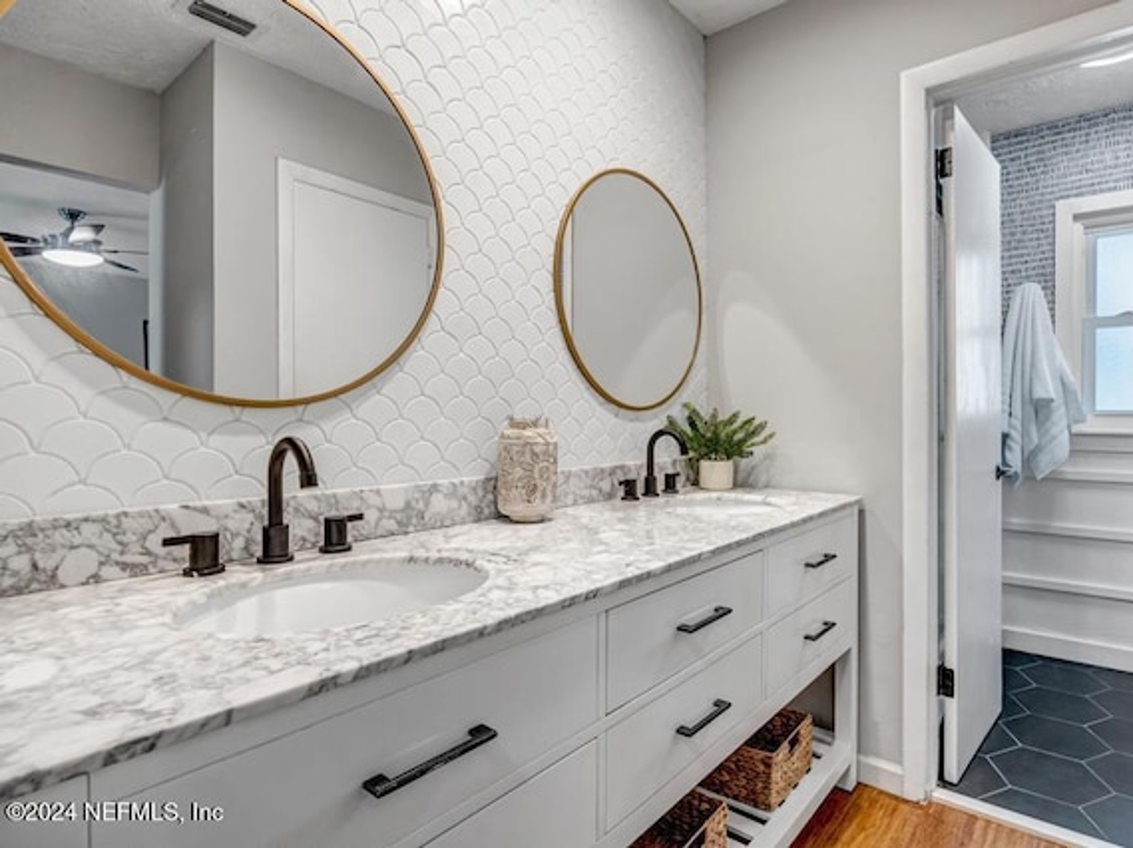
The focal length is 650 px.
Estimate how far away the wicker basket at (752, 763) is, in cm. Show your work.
Opposite edges: (721, 797), (810, 715)
Real span ~ 32.2 cm
Span in the image = sqrt((810 - 721)**2 + (797 - 715)**2) = 121 px
Distance from the camera = focal length * real span / span in the image = 650 * 32.2 / 121 = 173.0 cm
